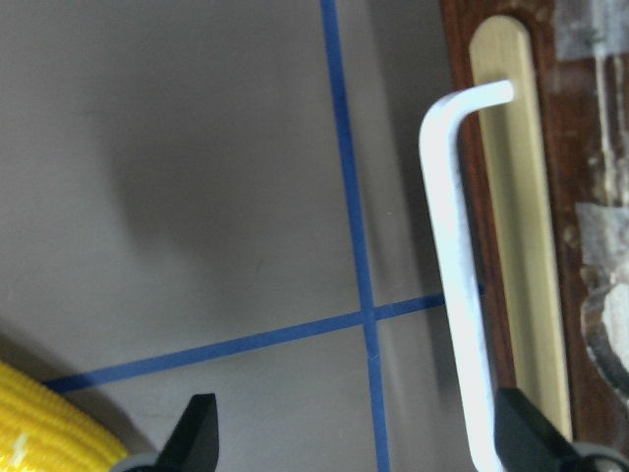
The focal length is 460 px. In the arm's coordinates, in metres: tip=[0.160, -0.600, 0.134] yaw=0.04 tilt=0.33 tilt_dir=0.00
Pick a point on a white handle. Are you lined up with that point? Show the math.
White handle: at (454, 274)
Going straight down, the gripper lands at: (265, 301)
Offset right in the image ≈ 0.044 m
Offset up in the image ≈ 0.041 m
Image right, in the arm's axes = (cos(yaw), sin(yaw)) = (cos(0.04), sin(0.04)) = (0.999, 0.040)
Image up, in the arm's axes = (-sin(yaw), cos(yaw)) = (-0.040, 0.999)
Move = offset right · image right + offset up · image up = 0.044 · (0.999, 0.040) + 0.041 · (-0.040, 0.999) = (0.042, 0.043) m
Target = tip + move = (0.160, -0.600) + (0.042, 0.043) = (0.202, -0.557) m
Distance to move = √(0.042² + 0.043²) = 0.060 m
Lined up (within 0.02 m)? 0.060 ≥ 0.02, so no
